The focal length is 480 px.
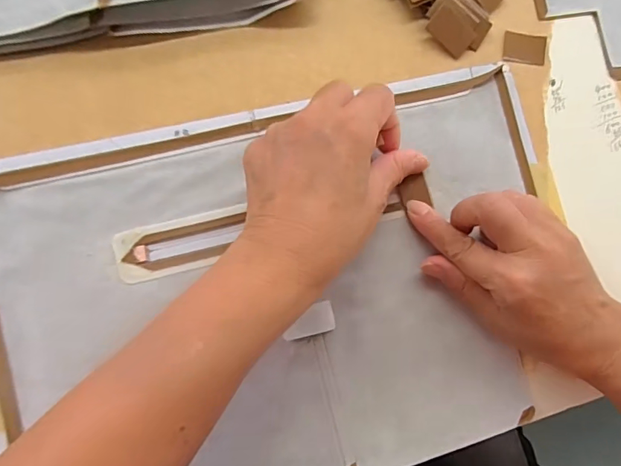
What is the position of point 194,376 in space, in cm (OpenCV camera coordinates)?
(-4.9, 6.4, 22.3)

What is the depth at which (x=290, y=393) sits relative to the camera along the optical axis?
30.6 centimetres

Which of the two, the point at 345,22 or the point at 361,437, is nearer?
the point at 361,437

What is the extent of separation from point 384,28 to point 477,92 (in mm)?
79

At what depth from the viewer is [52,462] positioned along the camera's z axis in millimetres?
209

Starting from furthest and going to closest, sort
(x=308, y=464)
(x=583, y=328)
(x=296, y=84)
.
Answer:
(x=296, y=84) → (x=308, y=464) → (x=583, y=328)

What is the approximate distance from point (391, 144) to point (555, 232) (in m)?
0.116

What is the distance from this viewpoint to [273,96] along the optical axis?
13.00 inches

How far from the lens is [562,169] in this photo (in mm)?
324

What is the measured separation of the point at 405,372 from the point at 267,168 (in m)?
0.159

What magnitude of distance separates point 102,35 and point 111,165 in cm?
8.2

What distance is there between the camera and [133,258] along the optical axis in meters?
0.318

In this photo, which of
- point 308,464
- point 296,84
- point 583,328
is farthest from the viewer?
point 296,84

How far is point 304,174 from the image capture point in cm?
25.3

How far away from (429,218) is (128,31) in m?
0.225

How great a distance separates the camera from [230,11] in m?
0.328

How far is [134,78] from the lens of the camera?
13.15 inches

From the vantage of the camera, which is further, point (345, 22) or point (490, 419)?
point (345, 22)

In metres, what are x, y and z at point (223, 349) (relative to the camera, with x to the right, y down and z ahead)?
(-0.037, 0.053, 0.227)

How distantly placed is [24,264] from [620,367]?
1.186 feet

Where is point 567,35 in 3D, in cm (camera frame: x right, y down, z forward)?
(18.9, -14.5, 32.9)

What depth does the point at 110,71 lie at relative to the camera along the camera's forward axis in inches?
13.09

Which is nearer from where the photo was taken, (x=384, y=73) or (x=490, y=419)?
(x=490, y=419)
